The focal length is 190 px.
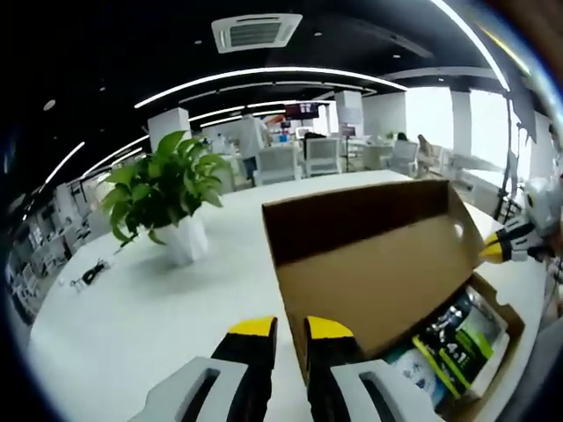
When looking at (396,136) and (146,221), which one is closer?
(146,221)

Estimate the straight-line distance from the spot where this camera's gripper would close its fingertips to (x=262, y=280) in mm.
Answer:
262

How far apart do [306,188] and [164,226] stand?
648 mm

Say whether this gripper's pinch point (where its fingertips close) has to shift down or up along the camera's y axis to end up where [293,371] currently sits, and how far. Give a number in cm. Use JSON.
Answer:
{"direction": "down", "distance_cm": 14.2}

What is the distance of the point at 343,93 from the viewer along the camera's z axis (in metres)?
4.276

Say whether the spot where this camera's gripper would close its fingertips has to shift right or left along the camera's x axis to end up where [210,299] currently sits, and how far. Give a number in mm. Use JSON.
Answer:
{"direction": "left", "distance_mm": 160}

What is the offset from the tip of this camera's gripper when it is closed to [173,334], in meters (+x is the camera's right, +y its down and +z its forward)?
(-0.215, 0.139, 0.131)

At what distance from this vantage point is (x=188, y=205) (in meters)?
0.385

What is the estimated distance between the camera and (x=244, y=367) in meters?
0.054

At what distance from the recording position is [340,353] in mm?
65

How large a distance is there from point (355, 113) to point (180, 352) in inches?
151.50

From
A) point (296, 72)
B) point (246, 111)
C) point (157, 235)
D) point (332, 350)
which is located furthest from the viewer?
point (296, 72)

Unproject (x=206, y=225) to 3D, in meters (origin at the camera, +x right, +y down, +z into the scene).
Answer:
(-0.310, -0.024, 0.631)

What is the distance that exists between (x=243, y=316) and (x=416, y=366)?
281mm

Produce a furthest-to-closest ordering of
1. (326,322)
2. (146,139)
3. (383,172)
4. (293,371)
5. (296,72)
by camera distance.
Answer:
(146,139) > (296,72) > (383,172) > (293,371) > (326,322)

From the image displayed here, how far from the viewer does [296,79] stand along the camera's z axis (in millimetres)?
3656

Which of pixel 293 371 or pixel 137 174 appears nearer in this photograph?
pixel 293 371

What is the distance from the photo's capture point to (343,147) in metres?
3.725

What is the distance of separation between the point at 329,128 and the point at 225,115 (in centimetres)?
353.6

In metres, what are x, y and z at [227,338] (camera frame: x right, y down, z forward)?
(-0.030, 0.051, 0.074)

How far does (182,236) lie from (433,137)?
17.062ft

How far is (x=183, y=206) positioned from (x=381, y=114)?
20.044 feet

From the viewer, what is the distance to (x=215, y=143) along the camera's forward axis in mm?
4530

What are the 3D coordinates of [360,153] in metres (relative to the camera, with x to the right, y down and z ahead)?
(1.696, -1.937, 4.086)

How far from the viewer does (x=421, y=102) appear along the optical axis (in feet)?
9.757

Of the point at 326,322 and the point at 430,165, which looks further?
the point at 430,165

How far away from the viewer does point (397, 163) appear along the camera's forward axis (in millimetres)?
2416
